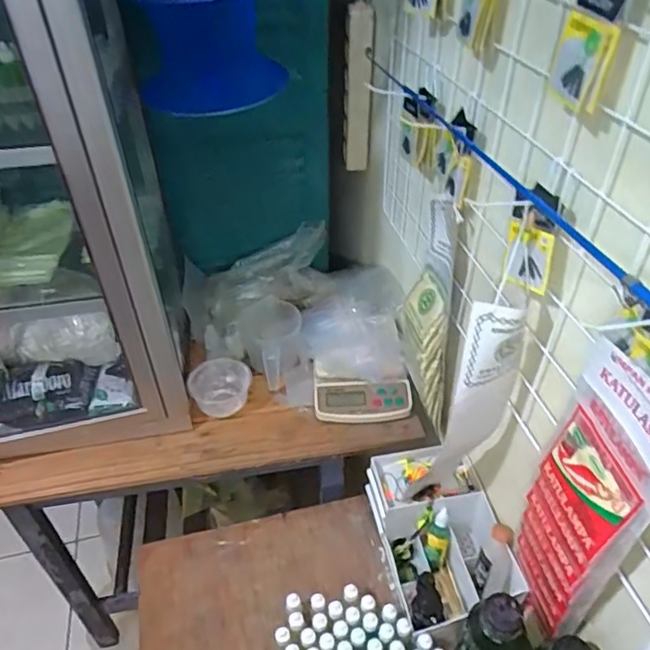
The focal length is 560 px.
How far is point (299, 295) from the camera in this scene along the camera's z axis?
106.3cm

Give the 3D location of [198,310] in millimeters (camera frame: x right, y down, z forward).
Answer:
(-226, -26, 1008)

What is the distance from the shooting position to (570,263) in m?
0.505

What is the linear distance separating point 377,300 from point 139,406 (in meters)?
0.416

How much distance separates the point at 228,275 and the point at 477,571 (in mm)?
627

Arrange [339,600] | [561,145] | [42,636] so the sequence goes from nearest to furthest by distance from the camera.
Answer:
[561,145] → [339,600] → [42,636]

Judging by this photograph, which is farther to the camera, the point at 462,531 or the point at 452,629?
the point at 462,531

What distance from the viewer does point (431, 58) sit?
2.197ft

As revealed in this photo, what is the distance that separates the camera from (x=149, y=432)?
2.860ft

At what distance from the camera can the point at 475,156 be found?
0.611 meters

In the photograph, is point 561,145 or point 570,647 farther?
point 570,647

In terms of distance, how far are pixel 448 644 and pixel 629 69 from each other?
2.217 ft

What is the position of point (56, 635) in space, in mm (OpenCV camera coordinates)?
(-748, 863, 1570)

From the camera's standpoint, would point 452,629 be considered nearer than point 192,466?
Yes

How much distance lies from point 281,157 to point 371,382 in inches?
23.09

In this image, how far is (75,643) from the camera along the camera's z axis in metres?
1.321

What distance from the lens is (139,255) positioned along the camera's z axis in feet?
3.211

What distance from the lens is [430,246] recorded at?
2.439 feet

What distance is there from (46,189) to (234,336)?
378 mm

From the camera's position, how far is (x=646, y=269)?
1.422ft

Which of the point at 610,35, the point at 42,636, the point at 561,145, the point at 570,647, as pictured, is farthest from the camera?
the point at 42,636

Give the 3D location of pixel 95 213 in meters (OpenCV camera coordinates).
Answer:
(-0.372, -0.180, 0.916)

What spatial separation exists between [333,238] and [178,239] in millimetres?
487
